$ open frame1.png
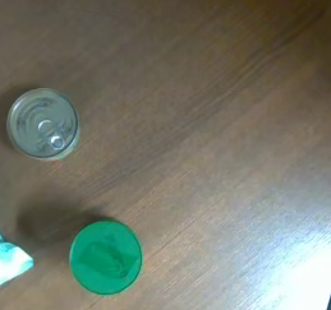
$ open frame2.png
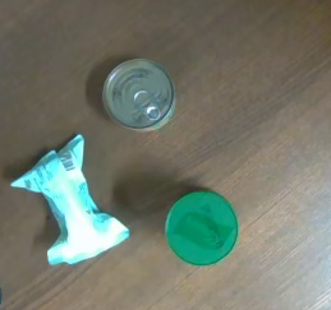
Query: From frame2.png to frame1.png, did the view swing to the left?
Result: no
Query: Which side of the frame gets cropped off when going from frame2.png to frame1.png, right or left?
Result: left
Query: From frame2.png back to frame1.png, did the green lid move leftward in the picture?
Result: yes
